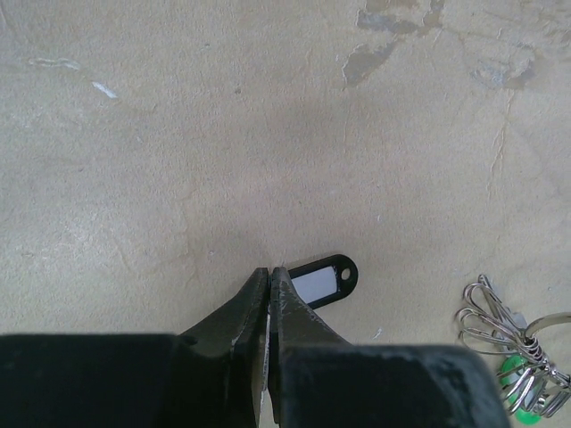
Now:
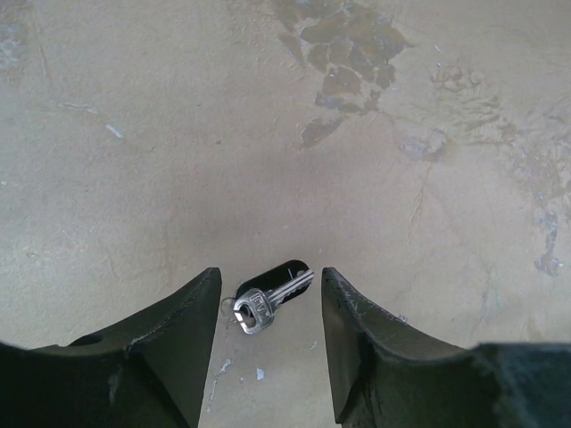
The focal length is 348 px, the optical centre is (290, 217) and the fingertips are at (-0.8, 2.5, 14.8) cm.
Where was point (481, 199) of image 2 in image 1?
out of view
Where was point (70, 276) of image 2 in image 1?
[77, 276]
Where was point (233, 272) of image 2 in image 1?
[272, 254]
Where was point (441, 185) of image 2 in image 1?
[529, 120]
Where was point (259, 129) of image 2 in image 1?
[288, 68]
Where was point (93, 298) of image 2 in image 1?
[107, 299]
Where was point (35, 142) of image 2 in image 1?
[8, 114]
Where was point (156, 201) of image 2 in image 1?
[168, 174]
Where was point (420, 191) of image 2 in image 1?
[502, 129]
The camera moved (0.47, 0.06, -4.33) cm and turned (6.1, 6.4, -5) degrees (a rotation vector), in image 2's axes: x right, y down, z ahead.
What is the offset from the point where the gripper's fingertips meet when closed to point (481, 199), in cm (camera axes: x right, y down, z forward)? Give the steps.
Match in image 1: out of view, so can't triangulate
Estimated depth ~ 27.5 cm
Right of the camera ~ 15.3 cm
Down from the camera ~ -1.4 cm
Offset = (right, down, depth) - fingertips = (15.3, -1.4, 27.5) - (-0.8, 2.5, 14.8) = (16.1, -3.9, 12.7) cm
Would closing now pinch that exact spot? no
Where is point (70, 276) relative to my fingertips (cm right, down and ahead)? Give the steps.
Match in image 1: (77, 276)
Lens distortion: small
Corrected for the turn = (77, 276) rotated by (-6.1, -6.4, 5) degrees = (7, 299)
Shift in x = 7 - 70 = -63 px
Pixels from centre = 7 - 290 = -283 px
Depth = (focal length * move right - pixels from centre * move ahead) / shift = (348 * 0.47 - (-283) * (-4.33)) / (-63) = (163.56 - 1225.39) / (-63) = -1061.83 / (-63) = 16.9 cm
Right of the camera = (x - centre x) * depth / focal length = (70 - 290) * 16.9 / 348 = -10.7 cm
Down from the camera = (y - centre y) * depth / focal length = (276 - 217) * 16.9 / 348 = 2.9 cm
Offset = (right, down, depth) - fingertips = (-10.7, 2.9, 16.9) - (-0.8, 2.5, 14.8) = (-9.9, 0.4, 2.1) cm
Would closing now pinch that exact spot? no
